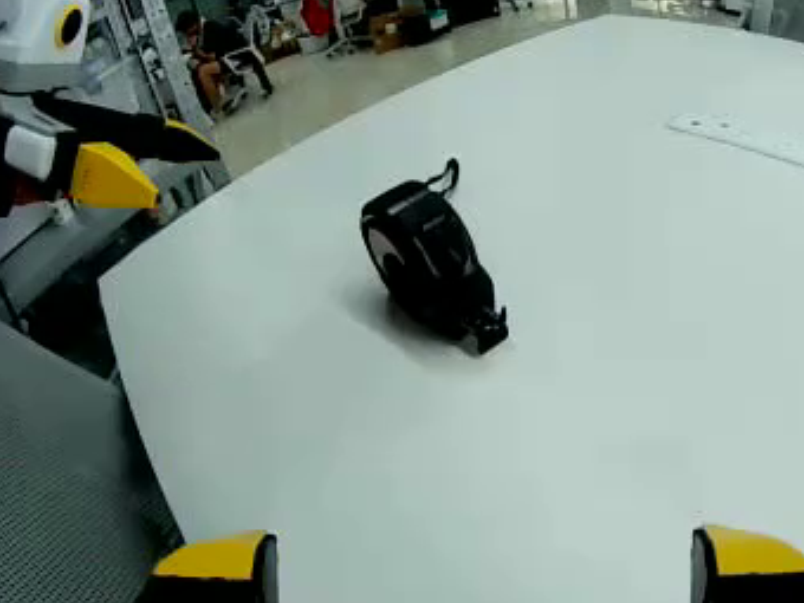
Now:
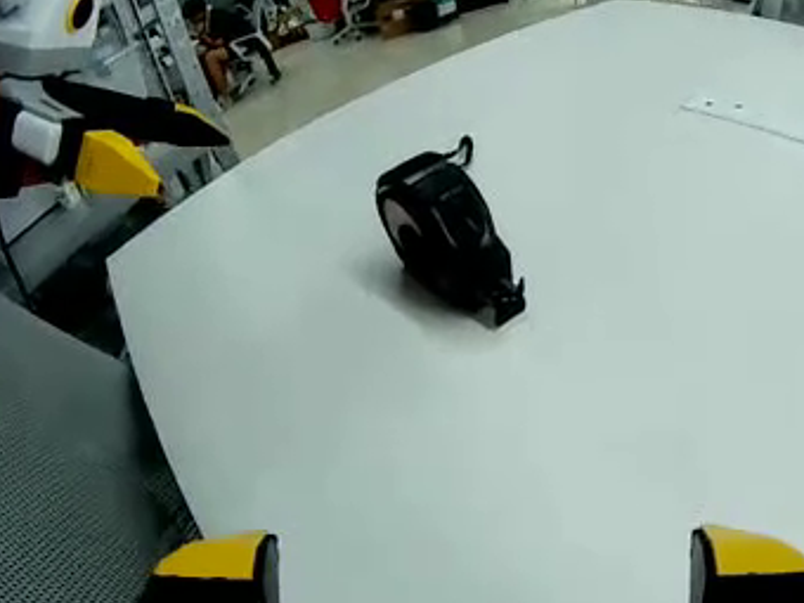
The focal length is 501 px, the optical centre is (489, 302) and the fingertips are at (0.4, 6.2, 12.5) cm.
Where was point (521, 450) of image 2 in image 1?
[507, 473]
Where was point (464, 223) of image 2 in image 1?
[447, 253]
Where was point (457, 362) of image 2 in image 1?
[445, 386]
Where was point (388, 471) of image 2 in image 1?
[377, 494]
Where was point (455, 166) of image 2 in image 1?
[437, 194]
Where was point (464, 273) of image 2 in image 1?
[447, 302]
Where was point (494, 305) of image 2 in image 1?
[476, 334]
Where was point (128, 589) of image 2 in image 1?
out of view
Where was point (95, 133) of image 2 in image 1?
[91, 145]
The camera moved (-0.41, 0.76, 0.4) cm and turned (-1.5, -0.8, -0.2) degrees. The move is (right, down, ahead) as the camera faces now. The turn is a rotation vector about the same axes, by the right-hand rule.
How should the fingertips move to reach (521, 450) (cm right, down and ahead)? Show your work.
In image 1: (507, 473)
Lens distortion: too large to triangulate
Depth by eye ≈ 23.7 cm
Right of the camera ≈ 1.6 cm
Down from the camera ≈ 7.2 cm
Offset = (right, down, depth) - fingertips = (1.6, 7.2, 23.7) - (0.4, 6.2, 12.5) = (1.2, 1.0, 11.2) cm
Between the fingers? no
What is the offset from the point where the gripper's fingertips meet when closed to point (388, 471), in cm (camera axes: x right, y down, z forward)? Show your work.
In image 1: (377, 494)
Lens distortion: small
Corrected for the turn = (377, 494) rotated by (1.5, 0.8, 0.2) degrees = (385, 478)
Shift in y = 478 - 471 = 7 px, too small to triangulate
Depth by eye ≈ 23.8 cm
Right of the camera ≈ -5.0 cm
Down from the camera ≈ 8.5 cm
Offset = (right, down, depth) - fingertips = (-5.0, 8.5, 23.8) - (0.4, 6.2, 12.5) = (-5.4, 2.3, 11.3) cm
Between the fingers? no
